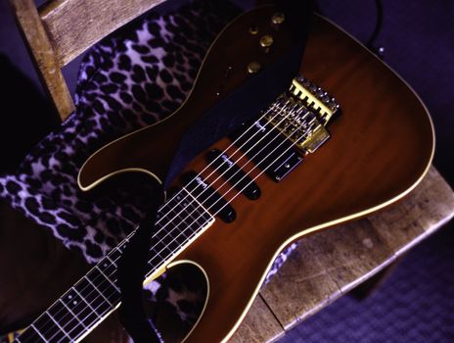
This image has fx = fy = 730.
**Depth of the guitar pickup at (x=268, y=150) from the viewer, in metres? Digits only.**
0.981

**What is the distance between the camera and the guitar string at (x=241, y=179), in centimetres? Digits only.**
95.9

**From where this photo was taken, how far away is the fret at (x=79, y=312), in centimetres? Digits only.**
87.1

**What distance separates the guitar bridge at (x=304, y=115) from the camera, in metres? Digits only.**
0.995

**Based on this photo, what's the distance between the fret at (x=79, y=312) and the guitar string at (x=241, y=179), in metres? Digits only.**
0.264

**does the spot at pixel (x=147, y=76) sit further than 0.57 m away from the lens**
yes

